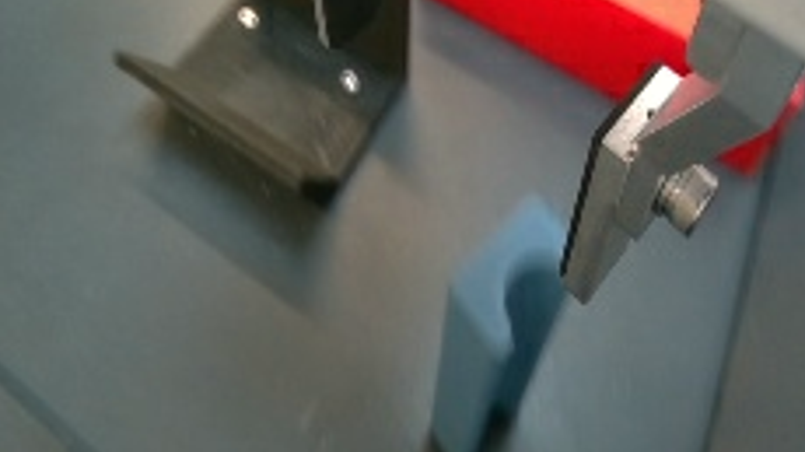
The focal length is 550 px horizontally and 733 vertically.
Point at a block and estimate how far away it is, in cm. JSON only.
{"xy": [477, 369], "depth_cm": 17.2}
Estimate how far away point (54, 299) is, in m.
0.262
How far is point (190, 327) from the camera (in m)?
0.260
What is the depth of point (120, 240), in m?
0.278
